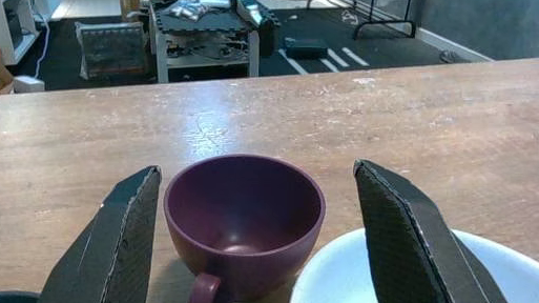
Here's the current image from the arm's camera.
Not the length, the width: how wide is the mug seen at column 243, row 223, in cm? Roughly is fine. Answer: Roughly 9 centimeters.
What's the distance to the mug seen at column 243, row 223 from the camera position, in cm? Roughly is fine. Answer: It's roughly 31 centimeters from the lens.
